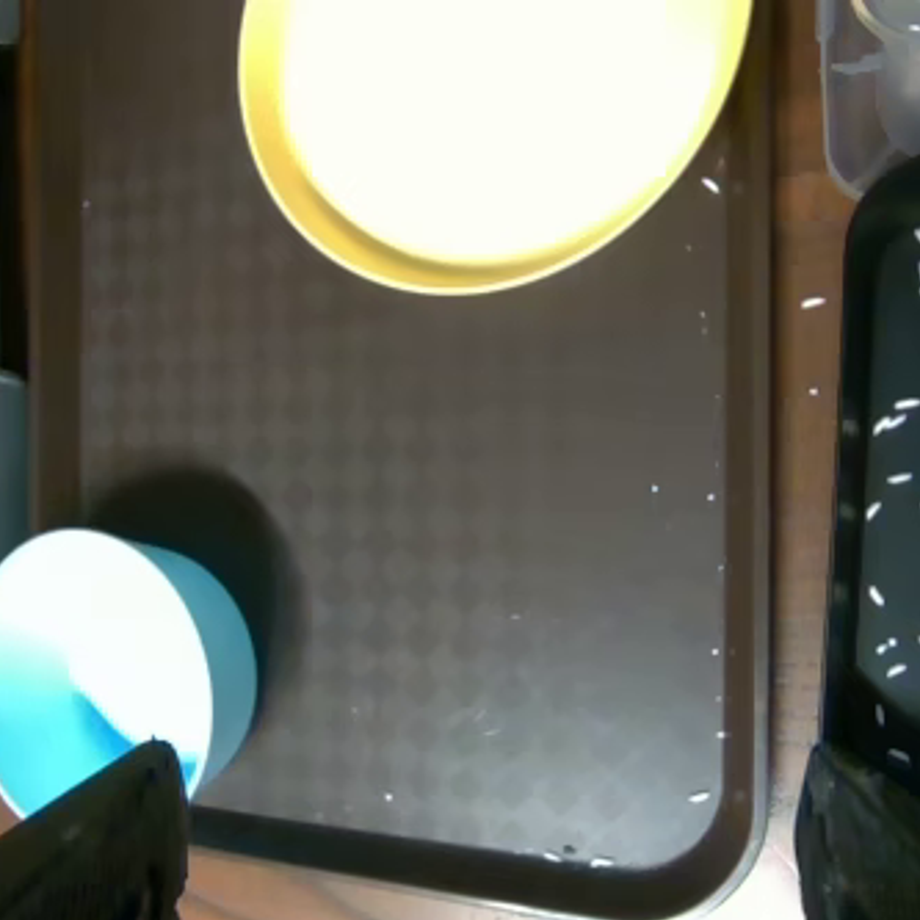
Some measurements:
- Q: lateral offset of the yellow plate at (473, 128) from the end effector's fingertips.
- 0.4 cm left
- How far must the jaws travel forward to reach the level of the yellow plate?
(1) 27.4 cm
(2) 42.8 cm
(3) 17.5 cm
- 1
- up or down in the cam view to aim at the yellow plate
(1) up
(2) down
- 1
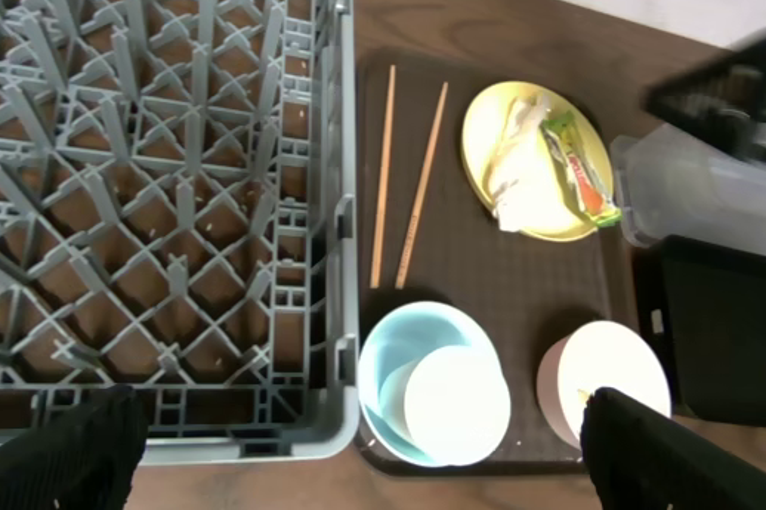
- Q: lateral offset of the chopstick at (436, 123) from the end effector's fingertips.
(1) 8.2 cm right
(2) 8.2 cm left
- 1
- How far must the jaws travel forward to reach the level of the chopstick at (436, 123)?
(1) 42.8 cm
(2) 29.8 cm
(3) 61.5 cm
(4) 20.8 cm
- 1
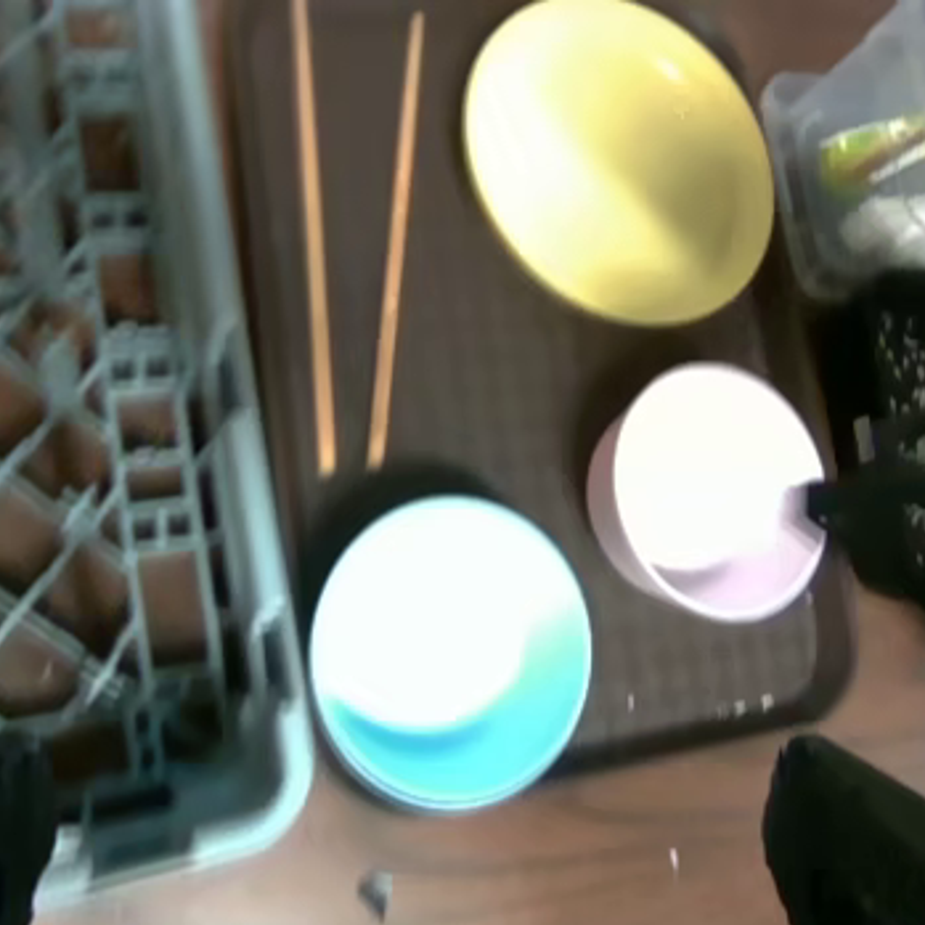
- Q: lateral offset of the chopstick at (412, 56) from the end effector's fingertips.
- 0.6 cm right
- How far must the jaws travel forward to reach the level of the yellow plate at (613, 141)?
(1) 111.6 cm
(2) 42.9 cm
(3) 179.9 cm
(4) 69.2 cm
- 2
